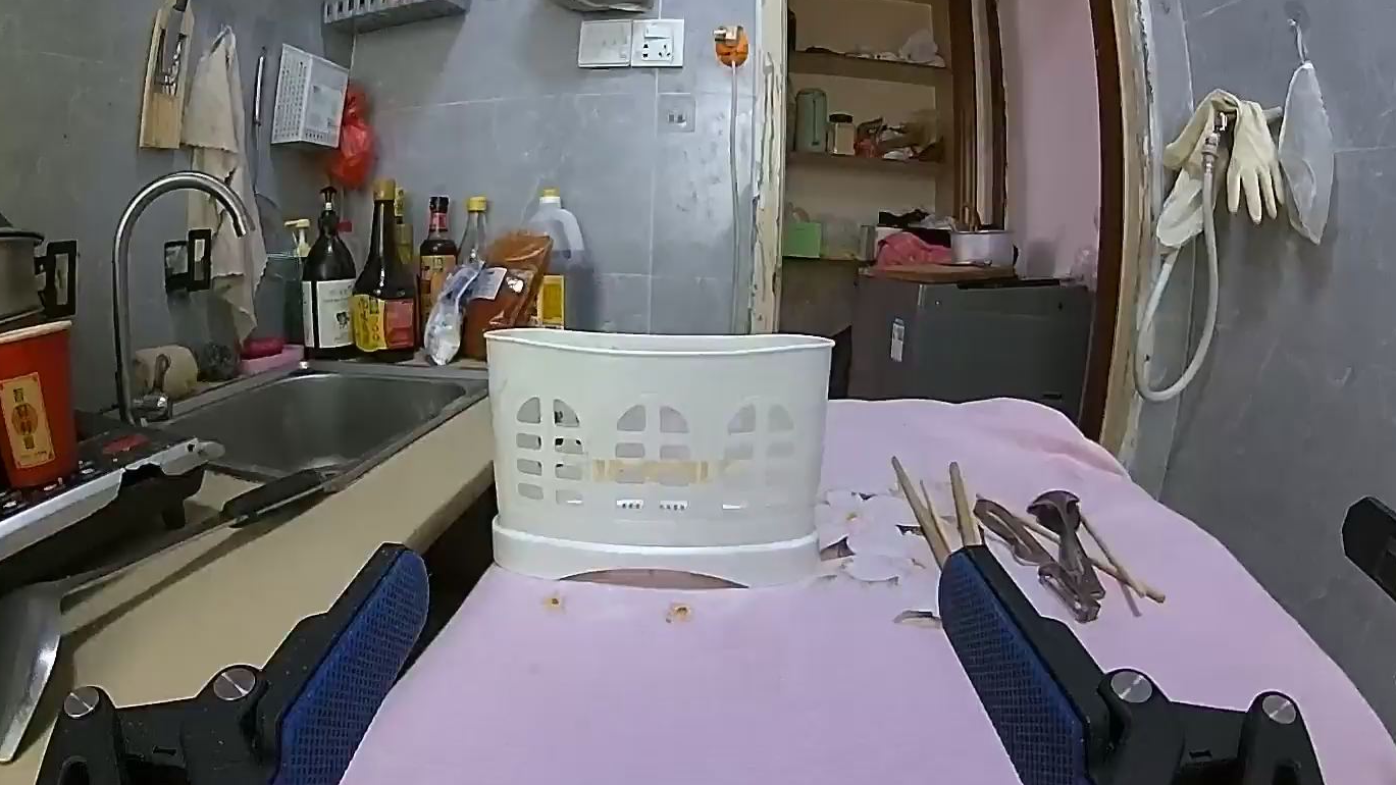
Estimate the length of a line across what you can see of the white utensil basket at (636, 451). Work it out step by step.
Physical size ≈ 17.8 cm
Edges: (495, 453), (821, 460)
Size in the image = √((821 − 495)² + (460 − 453)²) = 326 px
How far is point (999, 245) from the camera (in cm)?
158.3
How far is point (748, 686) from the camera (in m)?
0.239
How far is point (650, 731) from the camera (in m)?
0.210
